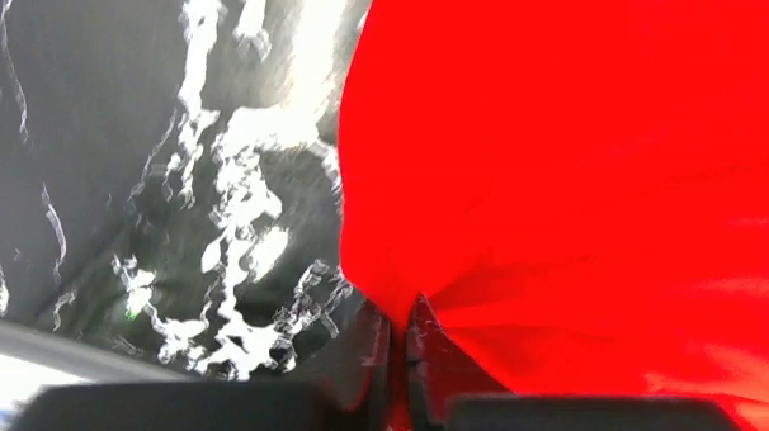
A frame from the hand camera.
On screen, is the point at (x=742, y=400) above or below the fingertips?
Below.
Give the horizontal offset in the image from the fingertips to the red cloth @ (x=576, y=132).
Right 52 mm.
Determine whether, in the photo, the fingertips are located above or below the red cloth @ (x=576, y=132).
Below.
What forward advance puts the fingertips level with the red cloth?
38 mm.
